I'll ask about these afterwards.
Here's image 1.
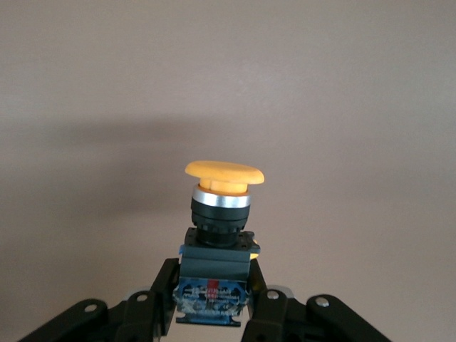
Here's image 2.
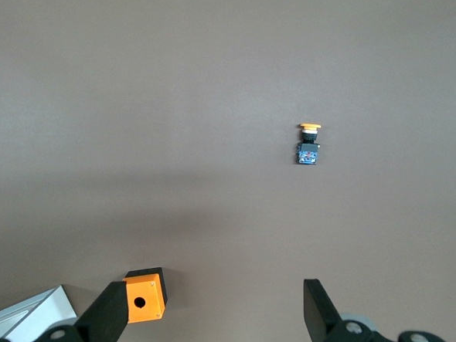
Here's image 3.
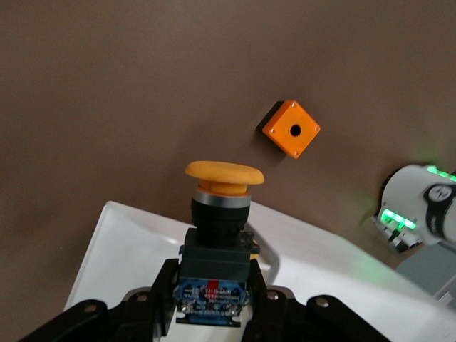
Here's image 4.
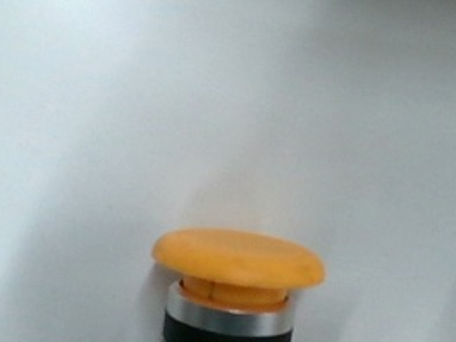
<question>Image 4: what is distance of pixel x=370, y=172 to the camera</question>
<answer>7.0 inches</answer>
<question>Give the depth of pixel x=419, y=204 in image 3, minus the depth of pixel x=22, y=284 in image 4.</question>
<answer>16.2 inches</answer>
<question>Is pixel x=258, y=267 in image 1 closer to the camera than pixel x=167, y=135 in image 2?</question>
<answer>yep</answer>
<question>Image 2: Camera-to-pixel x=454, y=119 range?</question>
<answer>22.7 inches</answer>
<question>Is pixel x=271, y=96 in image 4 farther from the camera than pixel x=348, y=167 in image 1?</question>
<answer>nope</answer>
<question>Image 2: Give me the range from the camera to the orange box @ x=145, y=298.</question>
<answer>21.9 inches</answer>
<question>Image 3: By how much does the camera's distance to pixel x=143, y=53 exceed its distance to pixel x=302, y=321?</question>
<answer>13.3 inches</answer>
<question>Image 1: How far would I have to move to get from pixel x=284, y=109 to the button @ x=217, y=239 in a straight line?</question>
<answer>10.5 inches</answer>
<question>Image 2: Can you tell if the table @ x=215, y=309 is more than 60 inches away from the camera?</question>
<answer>nope</answer>
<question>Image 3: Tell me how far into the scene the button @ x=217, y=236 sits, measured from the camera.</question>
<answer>5.0 inches</answer>
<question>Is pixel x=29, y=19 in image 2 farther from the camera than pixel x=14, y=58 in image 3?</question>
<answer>yep</answer>
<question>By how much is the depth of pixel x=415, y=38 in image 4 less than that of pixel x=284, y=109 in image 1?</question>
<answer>7.0 inches</answer>
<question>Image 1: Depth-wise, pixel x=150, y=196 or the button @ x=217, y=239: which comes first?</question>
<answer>the button @ x=217, y=239</answer>
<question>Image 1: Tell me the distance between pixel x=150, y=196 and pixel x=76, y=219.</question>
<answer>4.1 inches</answer>
